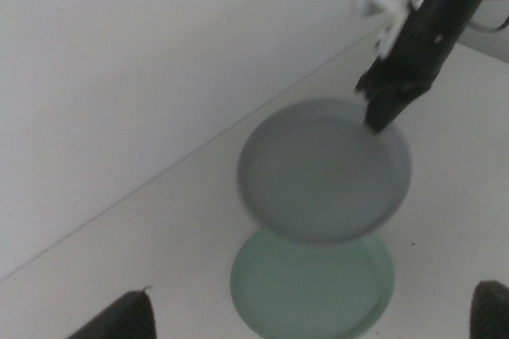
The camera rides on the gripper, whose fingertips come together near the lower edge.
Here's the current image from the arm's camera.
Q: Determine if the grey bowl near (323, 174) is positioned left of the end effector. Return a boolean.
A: False
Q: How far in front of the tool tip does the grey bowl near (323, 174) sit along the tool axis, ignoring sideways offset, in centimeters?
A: 41.5 cm.
